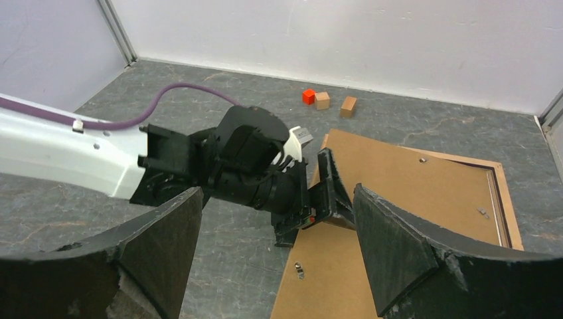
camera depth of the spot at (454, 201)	0.50 meters
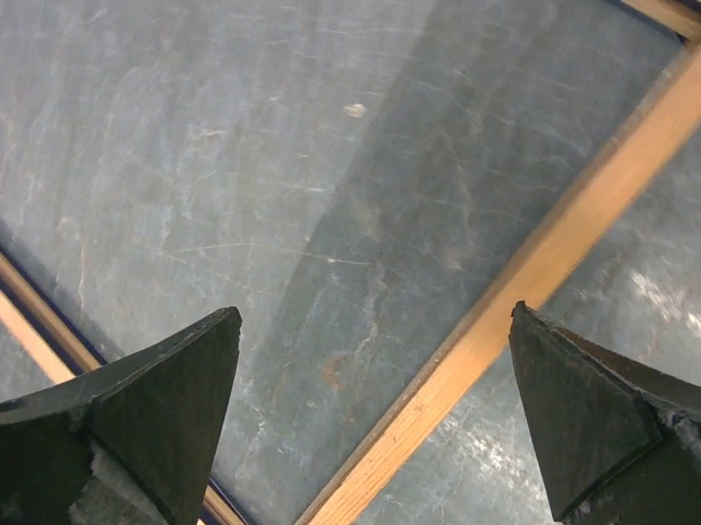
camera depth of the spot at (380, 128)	0.22 meters
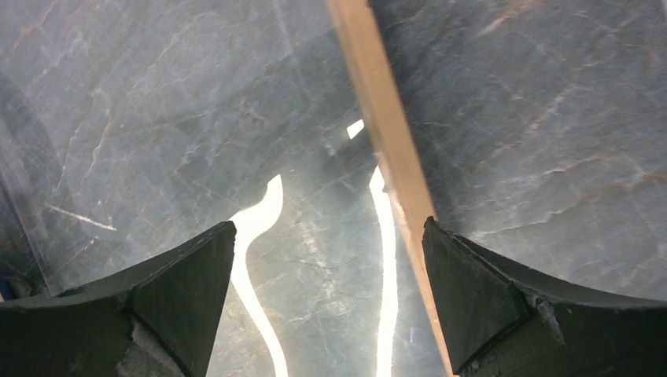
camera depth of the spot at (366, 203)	0.20 meters
